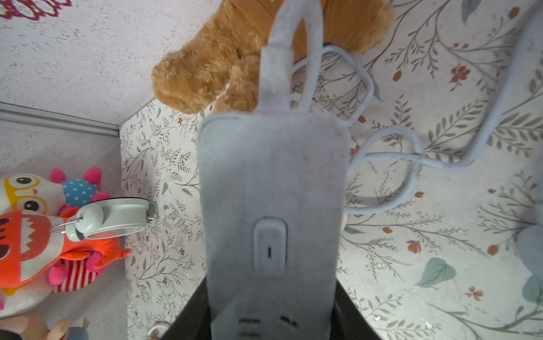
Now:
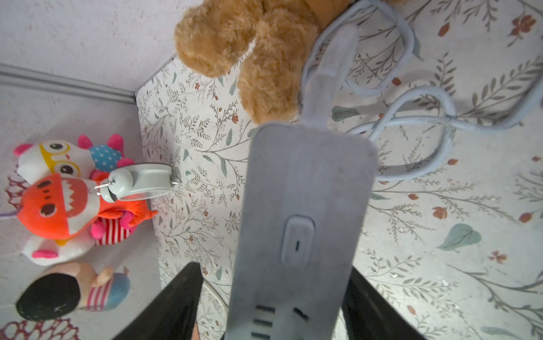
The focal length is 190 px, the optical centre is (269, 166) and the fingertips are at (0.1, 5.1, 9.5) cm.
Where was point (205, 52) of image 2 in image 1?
[181, 91]
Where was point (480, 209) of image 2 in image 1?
[450, 242]
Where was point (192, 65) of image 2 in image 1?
[168, 102]
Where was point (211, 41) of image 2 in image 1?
[187, 81]
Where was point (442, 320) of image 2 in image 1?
out of view
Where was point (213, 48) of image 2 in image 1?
[189, 88]
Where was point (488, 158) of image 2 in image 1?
[450, 191]
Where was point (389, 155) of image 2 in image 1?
[361, 188]
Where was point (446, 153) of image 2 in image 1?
[412, 186]
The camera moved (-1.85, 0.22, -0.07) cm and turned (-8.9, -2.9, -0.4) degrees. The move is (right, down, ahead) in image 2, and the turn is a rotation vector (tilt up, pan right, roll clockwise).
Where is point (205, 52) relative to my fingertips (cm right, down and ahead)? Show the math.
Match in image 1: (181, 91)
Lens distortion: small
Without the rotation = (181, 91) rotated by (8.9, 2.9, 0.4) degrees = (187, 56)
Parallax in x = 187 − 205 = -18 px
Pixels from centre = 187 − 269 = -82 px
Depth = (focal length × move right − pixels from centre × move ahead) ÷ parallax = (190 × (-1.85) − (-82) × (-0.07)) ÷ (-18) = (-351.5 − 5.74) ÷ (-18) = -357.24 ÷ (-18) = 19.8 cm
Right of the camera ≈ -6.7 cm
Down from the camera ≈ -11.0 cm
From the fingertips = (right, down, depth) − fingertips = (-6.7, -11.0, 19.8) − (0.1, 5.1, 9.5) = (-6.8, -16.1, 10.3) cm
Between the fingers? no
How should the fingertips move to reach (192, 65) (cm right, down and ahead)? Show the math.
Match in image 1: (168, 102)
Lens distortion: small
Without the rotation = (168, 102) rotated by (8.9, 2.9, 0.4) degrees = (174, 69)
Parallax in x = 174 − 192 = -18 px
Pixels from centre = 174 − 269 = -95 px
Depth = (focal length × move right − pixels from centre × move ahead) ÷ parallax = (190 × (-1.85) − (-95) × (-0.07)) ÷ (-18) = (-351.5 − 6.65) ÷ (-18) = -358.15 ÷ (-18) = 19.9 cm
Right of the camera ≈ -8.1 cm
Down from the camera ≈ -9.9 cm
From the fingertips = (right, down, depth) − fingertips = (-8.1, -9.9, 19.9) − (0.1, 5.1, 9.5) = (-8.2, -15.0, 10.4) cm
Between the fingers? no
